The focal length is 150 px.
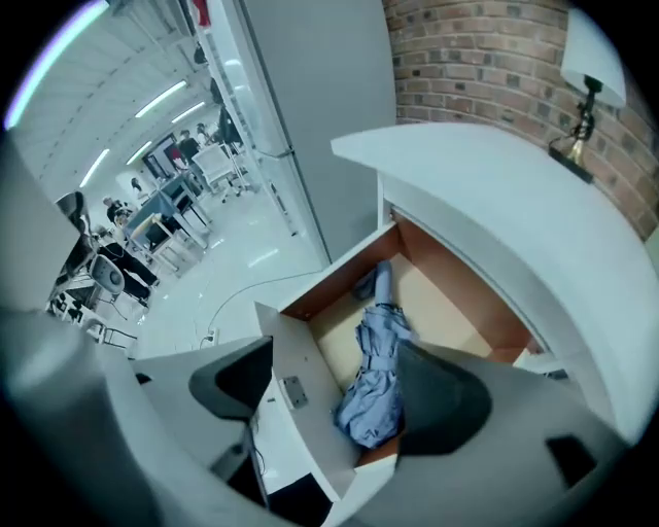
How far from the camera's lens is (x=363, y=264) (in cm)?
28.4

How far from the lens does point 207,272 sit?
4.073ft

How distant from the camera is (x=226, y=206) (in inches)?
80.76

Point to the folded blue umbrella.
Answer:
(377, 360)

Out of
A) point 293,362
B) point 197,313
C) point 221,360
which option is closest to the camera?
point 221,360

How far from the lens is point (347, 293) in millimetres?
326

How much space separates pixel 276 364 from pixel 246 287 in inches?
40.56

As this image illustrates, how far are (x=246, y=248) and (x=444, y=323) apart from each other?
1474 millimetres

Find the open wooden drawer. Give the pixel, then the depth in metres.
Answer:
(293,381), 0.174 metres

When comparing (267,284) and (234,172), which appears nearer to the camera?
(267,284)

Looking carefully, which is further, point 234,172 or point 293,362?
point 234,172

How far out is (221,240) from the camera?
4.908 feet

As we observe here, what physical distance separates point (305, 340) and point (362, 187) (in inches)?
25.76

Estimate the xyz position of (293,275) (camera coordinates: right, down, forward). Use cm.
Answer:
(-26.2, 7.8, 101.9)

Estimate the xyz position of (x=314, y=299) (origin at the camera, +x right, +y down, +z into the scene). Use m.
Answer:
(-0.035, 0.067, 0.287)

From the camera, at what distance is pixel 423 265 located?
0.853 ft

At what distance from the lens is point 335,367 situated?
10.50 inches

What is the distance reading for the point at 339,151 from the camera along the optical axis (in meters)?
0.164

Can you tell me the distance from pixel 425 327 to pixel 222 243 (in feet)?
6.050
